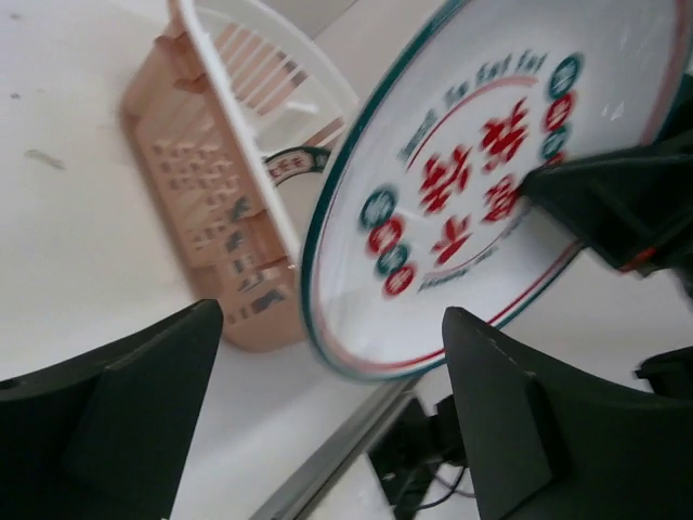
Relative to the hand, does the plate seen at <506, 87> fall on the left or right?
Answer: right
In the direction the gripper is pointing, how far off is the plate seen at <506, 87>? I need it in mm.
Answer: around 64 mm
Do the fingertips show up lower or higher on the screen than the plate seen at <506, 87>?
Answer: lower
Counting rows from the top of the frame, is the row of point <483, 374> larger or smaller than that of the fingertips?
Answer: larger
